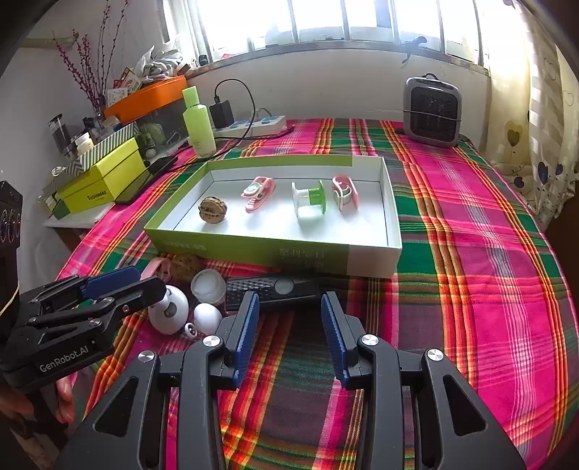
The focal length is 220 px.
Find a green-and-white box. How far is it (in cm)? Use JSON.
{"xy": [393, 217], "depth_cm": 17.2}
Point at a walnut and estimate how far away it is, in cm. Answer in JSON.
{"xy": [212, 210], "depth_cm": 23.0}
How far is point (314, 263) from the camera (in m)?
0.17
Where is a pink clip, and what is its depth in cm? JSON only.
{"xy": [258, 192], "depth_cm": 24.3}
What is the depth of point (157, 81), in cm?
40.9
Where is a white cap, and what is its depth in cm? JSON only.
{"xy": [208, 286], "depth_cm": 16.3}
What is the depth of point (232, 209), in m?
0.26
